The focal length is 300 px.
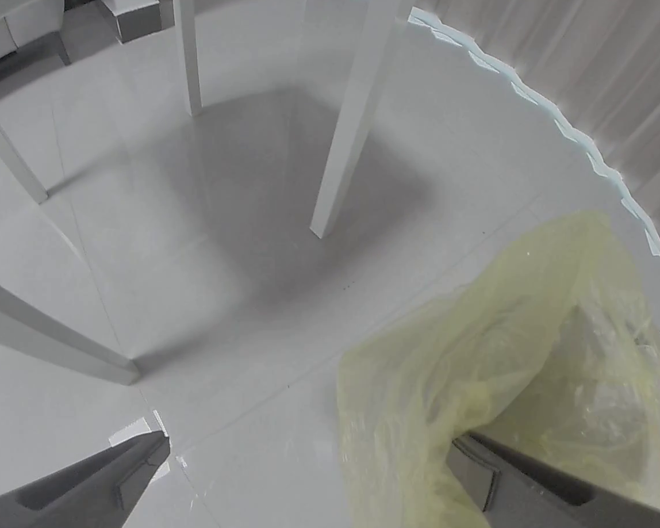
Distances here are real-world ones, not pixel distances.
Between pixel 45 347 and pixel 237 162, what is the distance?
414mm

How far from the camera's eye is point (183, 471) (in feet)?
0.858

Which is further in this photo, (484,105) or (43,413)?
(484,105)

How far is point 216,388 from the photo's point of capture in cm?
31.7

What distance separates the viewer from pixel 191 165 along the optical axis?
46.5cm

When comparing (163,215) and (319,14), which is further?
(319,14)

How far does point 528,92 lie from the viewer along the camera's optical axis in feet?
3.291

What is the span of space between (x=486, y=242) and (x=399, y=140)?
27.6 centimetres

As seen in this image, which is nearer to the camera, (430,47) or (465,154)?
(465,154)

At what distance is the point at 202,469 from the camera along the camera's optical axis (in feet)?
0.882

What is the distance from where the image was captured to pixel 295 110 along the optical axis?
58.9cm

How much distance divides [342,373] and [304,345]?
0.060 m

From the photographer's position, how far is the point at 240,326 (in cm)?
35.9

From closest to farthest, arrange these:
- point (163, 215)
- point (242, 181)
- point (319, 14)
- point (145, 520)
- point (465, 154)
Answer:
point (145, 520), point (163, 215), point (242, 181), point (465, 154), point (319, 14)

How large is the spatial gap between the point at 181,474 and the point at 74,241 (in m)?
0.369

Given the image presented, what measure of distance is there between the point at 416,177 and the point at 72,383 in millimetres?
650

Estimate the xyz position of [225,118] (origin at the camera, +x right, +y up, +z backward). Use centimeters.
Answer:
(-19.9, 29.1, -53.7)

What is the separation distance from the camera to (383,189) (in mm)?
528

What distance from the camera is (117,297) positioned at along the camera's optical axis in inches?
13.23

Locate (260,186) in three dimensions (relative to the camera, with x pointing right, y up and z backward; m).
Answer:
(-0.112, 0.129, -0.472)

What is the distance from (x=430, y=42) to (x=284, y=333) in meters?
1.265

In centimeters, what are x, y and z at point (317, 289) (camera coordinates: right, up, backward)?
(-1.7, -3.4, -40.8)

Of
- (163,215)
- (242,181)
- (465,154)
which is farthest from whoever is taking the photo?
(465,154)
